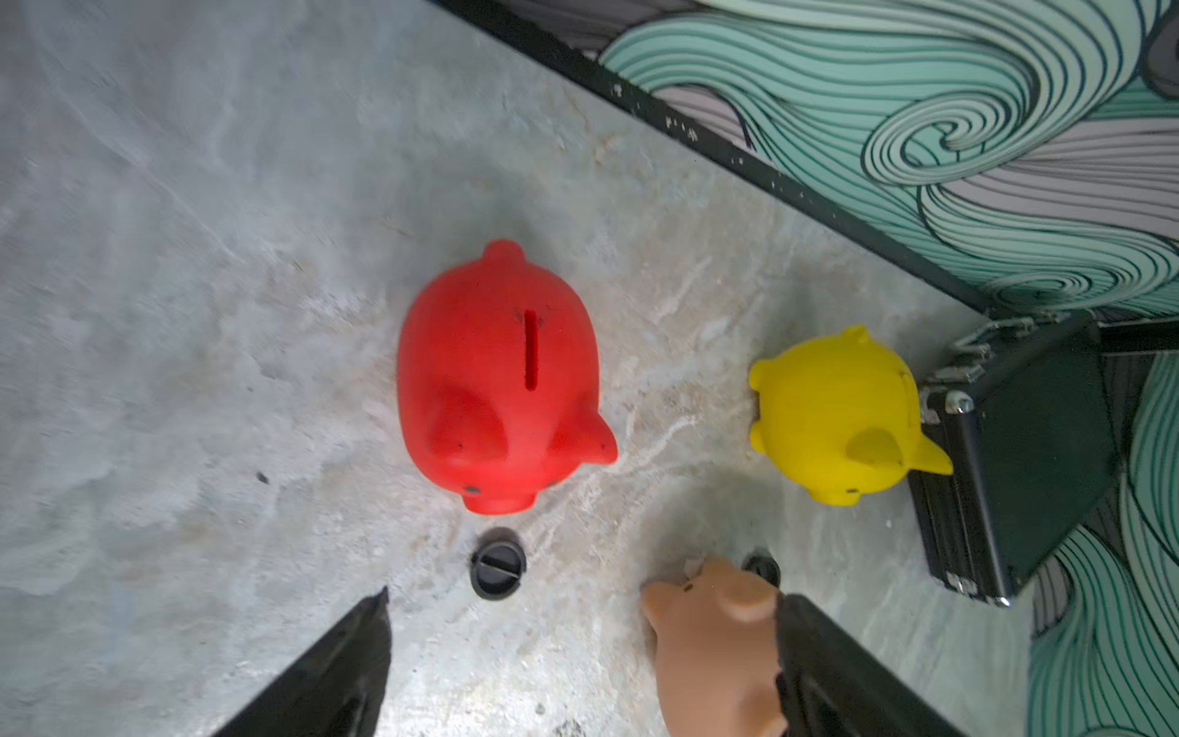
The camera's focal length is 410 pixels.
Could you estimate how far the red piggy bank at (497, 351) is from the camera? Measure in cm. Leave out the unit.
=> 17.8
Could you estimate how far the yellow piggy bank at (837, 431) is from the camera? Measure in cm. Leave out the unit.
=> 27.8
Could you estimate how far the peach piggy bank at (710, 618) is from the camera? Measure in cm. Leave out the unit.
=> 25.5
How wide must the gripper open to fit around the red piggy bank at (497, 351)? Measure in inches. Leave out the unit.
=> 3.8
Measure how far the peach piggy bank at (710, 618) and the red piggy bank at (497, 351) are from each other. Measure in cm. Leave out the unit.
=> 20.5
